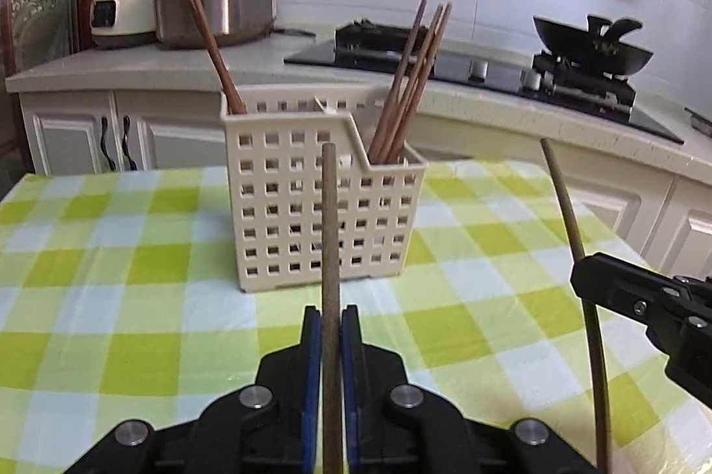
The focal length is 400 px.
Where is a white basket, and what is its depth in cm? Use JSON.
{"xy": [273, 143], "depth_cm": 25.5}
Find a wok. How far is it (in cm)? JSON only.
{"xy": [592, 49], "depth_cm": 63.1}
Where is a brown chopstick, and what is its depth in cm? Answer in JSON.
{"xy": [443, 23], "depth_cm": 30.8}
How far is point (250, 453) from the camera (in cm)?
6.7
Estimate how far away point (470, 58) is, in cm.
91.4
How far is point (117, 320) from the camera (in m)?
0.278
